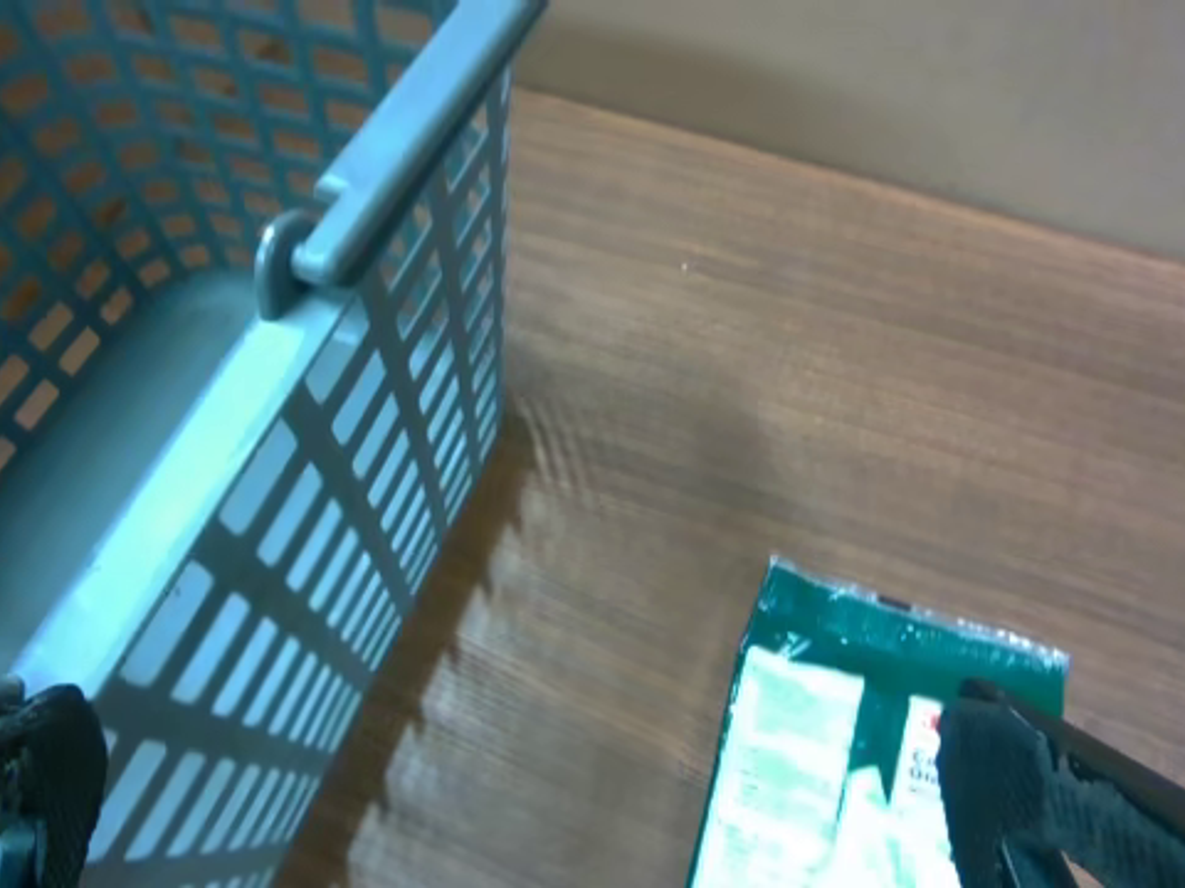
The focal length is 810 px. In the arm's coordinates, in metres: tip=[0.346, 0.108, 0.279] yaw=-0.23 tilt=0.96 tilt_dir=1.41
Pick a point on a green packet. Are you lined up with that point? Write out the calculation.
Green packet: pixel (852, 664)
Where the gripper would land if lowered straight down: (582, 839)
Error right in the picture ~ 0.124 m
Error up in the picture ~ 0.070 m
Picture right, in the arm's axes = (cos(yaw), sin(yaw)) = (cos(-0.23), sin(-0.23)) = (0.974, -0.228)
Picture up, in the arm's axes = (-sin(yaw), cos(yaw)) = (0.228, 0.974)
Move = error right * picture right + error up * picture up = 0.124 * (0.974, -0.228) + 0.070 * (0.228, 0.974) = (0.137, 0.040) m
Target = tip + move = (0.346, 0.108) + (0.137, 0.040) = (0.483, 0.148) m
Distance to move = sqrt(0.137**2 + 0.040**2) = 0.143 m
Lined up (within 0.02 m)? 0.143 >= 0.02, so no
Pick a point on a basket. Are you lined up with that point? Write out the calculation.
Basket: pixel (117, 220)
Where the gripper would land if lowered straight down: (582, 839)
Error right in the picture ~ -0.240 m
Error up in the picture ~ 0.295 m
Picture right, in the arm's axes = (cos(yaw), sin(yaw)) = (cos(-0.23), sin(-0.23)) = (0.974, -0.228)
Picture up, in the arm's axes = (-sin(yaw), cos(yaw)) = (0.228, 0.974)
Move = error right * picture right + error up * picture up = -0.240 * (0.974, -0.228) + 0.295 * (0.228, 0.974) = (-0.166, 0.342) m
Target = tip + move = (0.346, 0.108) + (-0.166, 0.342) = (0.180, 0.450) m
Distance to move = sqrt((-0.166)**2 + 0.342**2) = 0.380 m
Lined up (within 0.02 m)? 0.380 >= 0.02, so no
